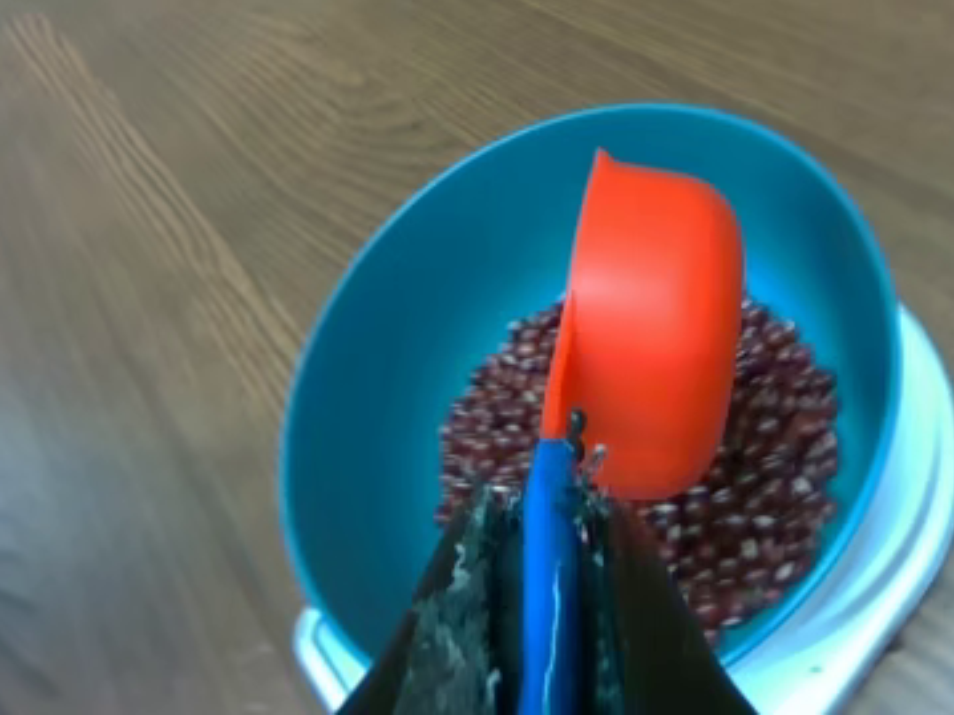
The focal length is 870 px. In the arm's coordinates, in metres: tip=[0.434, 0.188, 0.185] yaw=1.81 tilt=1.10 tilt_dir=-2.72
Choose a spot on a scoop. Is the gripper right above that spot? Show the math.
Scoop: at (657, 333)
Going straight down, the gripper lands at: (573, 549)
Error right in the picture ≈ 0.004 m
Error up in the picture ≈ 0.041 m
Picture right, in the arm's axes = (cos(yaw), sin(yaw)) = (cos(1.81), sin(1.81)) = (-0.237, 0.972)
Picture up, in the arm's axes = (-sin(yaw), cos(yaw)) = (-0.972, -0.237)
Move = error right × picture right + error up × picture up = 0.004 × (-0.237, 0.972) + 0.041 × (-0.972, -0.237) = (-0.041, -0.006) m
New position = tip + move = (0.434, 0.188) + (-0.041, -0.006) = (0.393, 0.182) m
Distance to move = √((-0.041)² + (-0.006)²) = 0.041 m
Lined up (within 0.02 m)? 0.041 ≥ 0.02, so no
